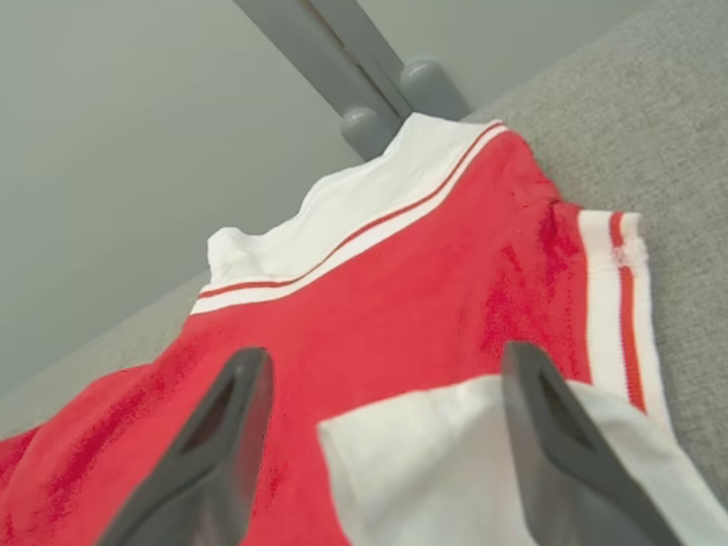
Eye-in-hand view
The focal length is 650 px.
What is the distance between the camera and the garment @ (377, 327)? ~22.1 cm
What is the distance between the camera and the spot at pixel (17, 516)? ~27.7 cm
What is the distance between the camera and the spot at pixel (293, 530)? ~19.1 cm
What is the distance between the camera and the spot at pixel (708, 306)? ~16.1 cm
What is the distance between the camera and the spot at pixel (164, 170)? ~62.6 cm
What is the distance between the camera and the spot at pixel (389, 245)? ~24.3 cm
